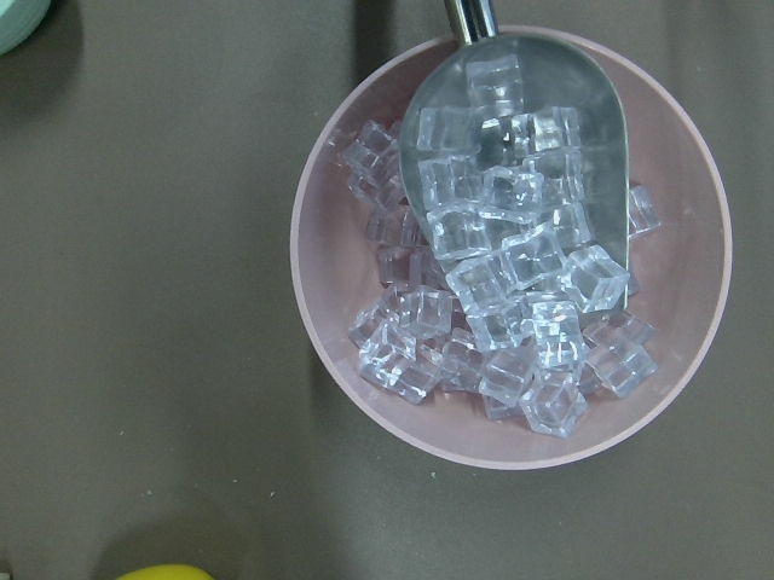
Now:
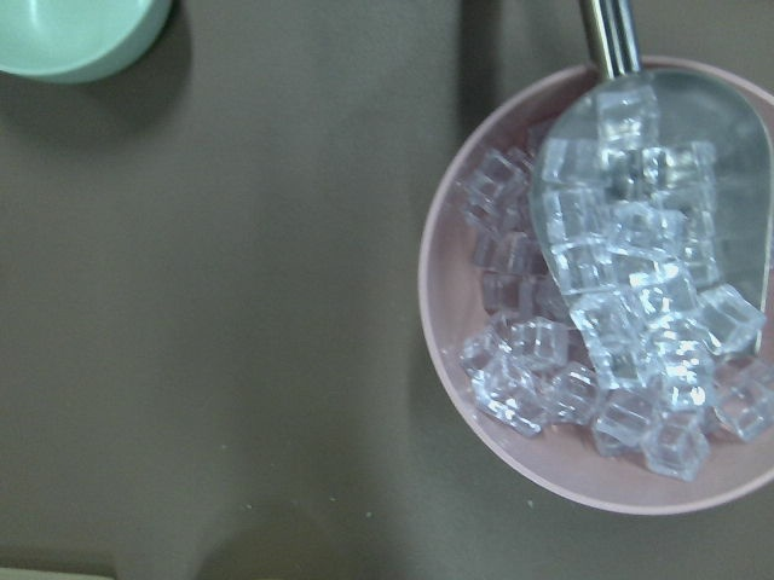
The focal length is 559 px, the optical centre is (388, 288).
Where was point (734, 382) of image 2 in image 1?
[611, 341]
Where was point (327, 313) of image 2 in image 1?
[226, 293]
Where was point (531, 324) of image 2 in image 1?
[418, 294]
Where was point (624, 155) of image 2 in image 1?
[496, 122]
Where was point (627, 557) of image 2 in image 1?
[528, 524]
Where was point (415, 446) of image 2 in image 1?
[318, 424]
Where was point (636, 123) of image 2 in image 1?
[504, 91]
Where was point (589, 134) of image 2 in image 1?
[460, 103]
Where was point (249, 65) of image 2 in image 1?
[141, 46]
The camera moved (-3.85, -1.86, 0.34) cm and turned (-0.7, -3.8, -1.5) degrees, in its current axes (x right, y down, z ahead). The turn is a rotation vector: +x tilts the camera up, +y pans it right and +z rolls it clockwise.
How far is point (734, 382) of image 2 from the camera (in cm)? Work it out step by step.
Match in image 1: (611, 341)
Lens distortion: small
With the camera's turn undone = (611, 341) rotated by (0.7, 3.8, 1.5) degrees = (653, 342)
Shift in x = 653 − 734 = -81 px
Pixels from centre = 653 − 388 = 265 px
Depth = (focal length × move right − pixels from centre × move ahead) ÷ shift = (559 × (-3.85) − 265 × 0.34) ÷ (-81) = (-2152.15 − 90.1) ÷ (-81) = -2242.25 ÷ (-81) = 27.7 cm
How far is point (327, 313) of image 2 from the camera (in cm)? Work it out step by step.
Match in image 1: (226, 293)
Lens distortion: small
With the camera's turn undone = (226, 293) rotated by (0.7, 3.8, 1.5) degrees = (265, 282)
Shift in x = 265 − 327 = -62 px
Pixels from centre = 265 − 388 = -123 px
Depth = (focal length × move right − pixels from centre × move ahead) ÷ shift = (559 × (-3.85) − (-123) × 0.34) ÷ (-62) = (-2152.15 − (-41.82)) ÷ (-62) = -2110.33 ÷ (-62) = 34.0 cm
